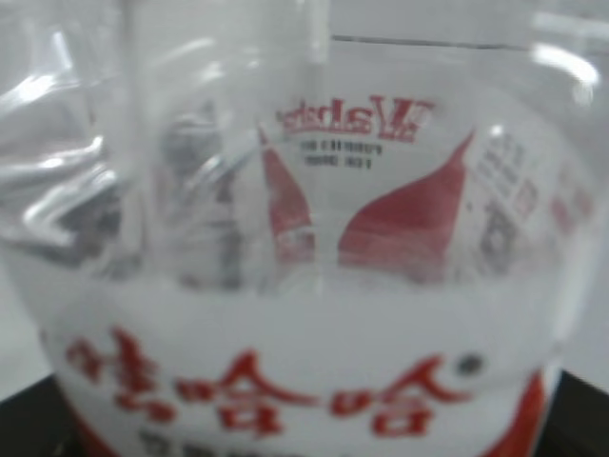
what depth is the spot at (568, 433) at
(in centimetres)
5.9 centimetres

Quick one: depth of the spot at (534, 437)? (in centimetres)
5.9 centimetres

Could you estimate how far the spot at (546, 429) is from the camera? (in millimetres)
60 millimetres

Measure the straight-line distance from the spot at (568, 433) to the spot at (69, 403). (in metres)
0.067 metres

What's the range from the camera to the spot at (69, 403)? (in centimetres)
6.7 centimetres

